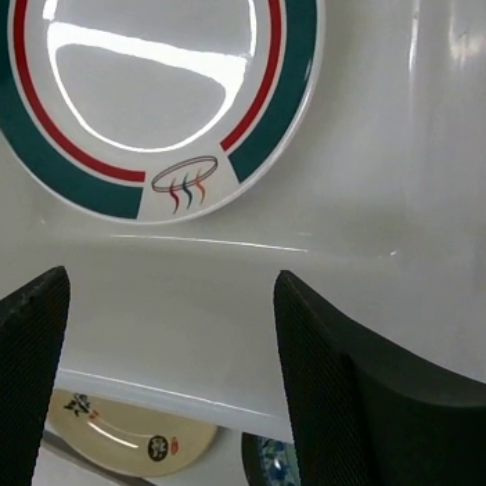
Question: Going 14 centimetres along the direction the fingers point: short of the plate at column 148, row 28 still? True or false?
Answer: true

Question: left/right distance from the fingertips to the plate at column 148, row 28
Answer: left by 1.9 centimetres

